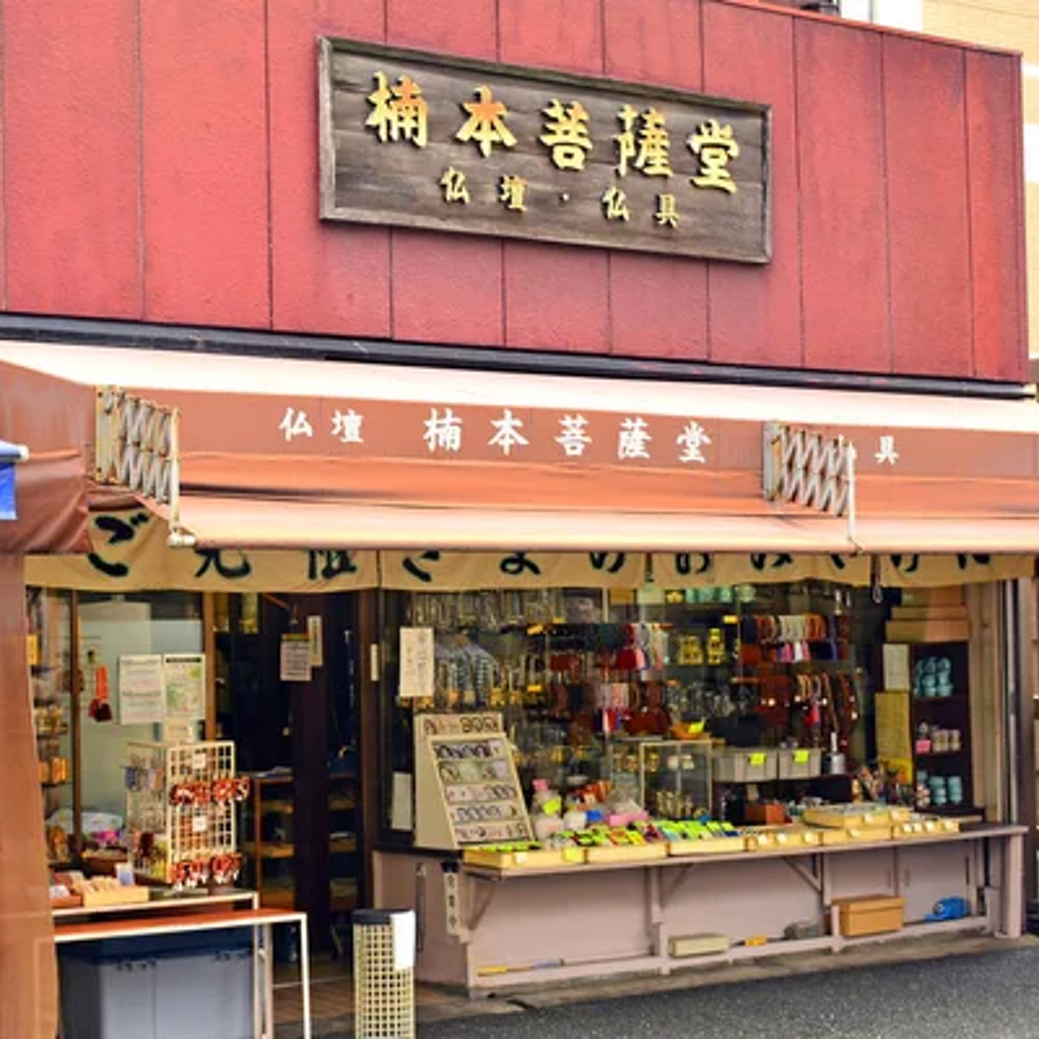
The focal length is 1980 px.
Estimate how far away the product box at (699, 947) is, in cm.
1256.2
